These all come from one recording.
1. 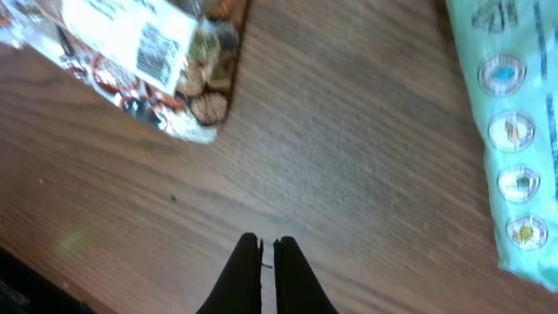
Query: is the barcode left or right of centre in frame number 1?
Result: left
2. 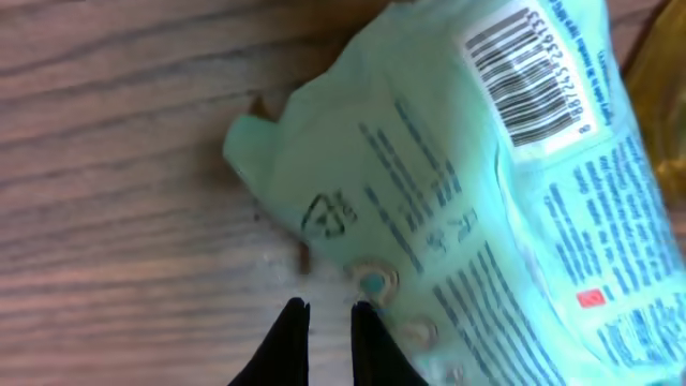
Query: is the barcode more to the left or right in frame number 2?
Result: right
